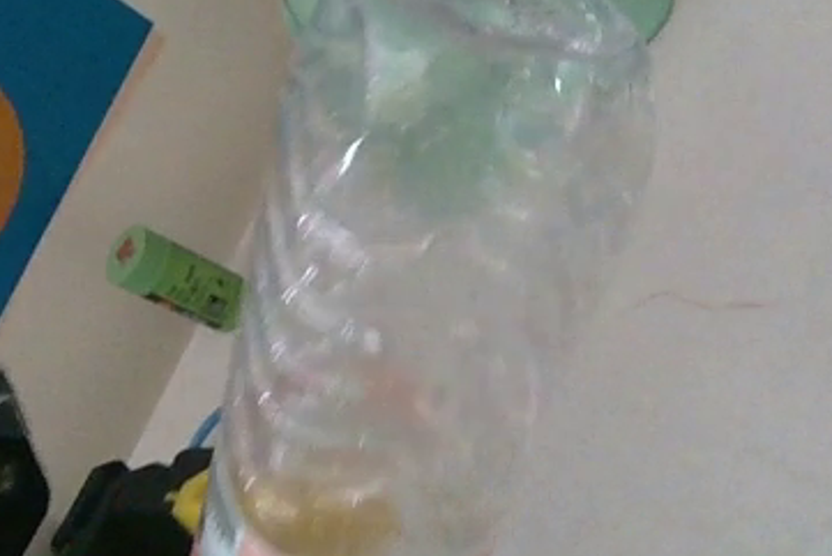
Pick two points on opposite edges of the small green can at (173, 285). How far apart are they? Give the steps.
True size ≈ 4.6 cm
Opposite edges: (165, 305), (190, 250)
Size in pixels = √((190 - 165)² + (305 - 250)²) = 60 px
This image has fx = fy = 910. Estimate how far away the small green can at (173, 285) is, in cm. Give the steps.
Distance from the camera = focal length · true size / size in pixels = 910 · 4.6 / 60 = 69.8 cm
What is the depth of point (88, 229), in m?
0.760
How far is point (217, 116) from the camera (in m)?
0.815
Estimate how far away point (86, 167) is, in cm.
74.6
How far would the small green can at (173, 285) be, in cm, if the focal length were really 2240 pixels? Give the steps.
Distance from the camera = focal length · true size / size in pixels = 2240 · 4.6 / 60 = 171.7 cm
